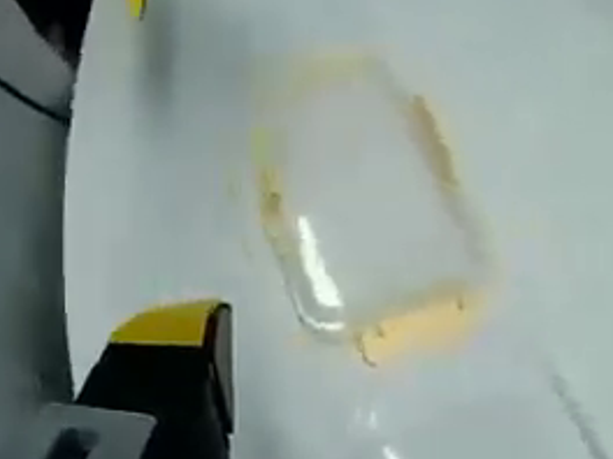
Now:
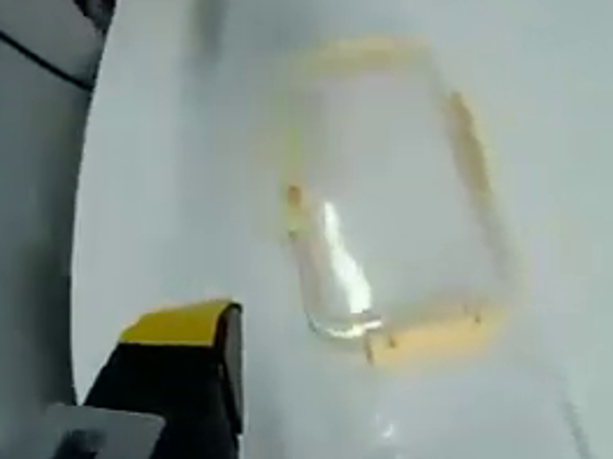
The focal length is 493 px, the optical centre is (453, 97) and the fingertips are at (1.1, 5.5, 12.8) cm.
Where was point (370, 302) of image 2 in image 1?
[348, 299]
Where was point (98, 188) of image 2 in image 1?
[77, 209]
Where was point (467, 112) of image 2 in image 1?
[430, 115]
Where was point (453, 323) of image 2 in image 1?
[437, 311]
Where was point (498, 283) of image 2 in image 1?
[475, 272]
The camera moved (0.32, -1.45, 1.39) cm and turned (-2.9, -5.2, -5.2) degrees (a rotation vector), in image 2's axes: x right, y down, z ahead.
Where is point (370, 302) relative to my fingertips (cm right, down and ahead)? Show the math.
Same point in image 1: (348, 299)
Lens distortion: large, but it mostly cancels out here
With the camera's turn undone = (348, 299) rotated by (2.9, 5.2, 5.2) degrees = (379, 260)
Shift in y = 260 − 302 = -42 px
Pixels from centre = 260 − 97 = 163 px
Depth = (focal length × move down − pixels from centre × move ahead) / shift = (493 × (-1.45) − 163 × 1.39) / (-42) = (-714.85 − 226.57) / (-42) = -941.42 / (-42) = 22.4 cm
Right of the camera ≈ -4.1 cm
Down from the camera ≈ 10.0 cm
From the fingertips = (right, down, depth) − fingertips = (-4.1, 10.0, 22.4) − (1.1, 5.5, 12.8) = (-5.2, 4.5, 9.6) cm
Would the fingertips close on that exact spot? no
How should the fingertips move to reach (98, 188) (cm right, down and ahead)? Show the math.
Same point in image 1: (77, 209)
Lens distortion: too large to triangulate
Depth ≈ 22.4 cm
Right of the camera ≈ -20.2 cm
Down from the camera ≈ 5.2 cm
From the fingertips = (right, down, depth) − fingertips = (-20.2, 5.2, 22.4) − (1.1, 5.5, 12.8) = (-21.3, -0.3, 9.6) cm
Would the fingertips close on that exact spot? no
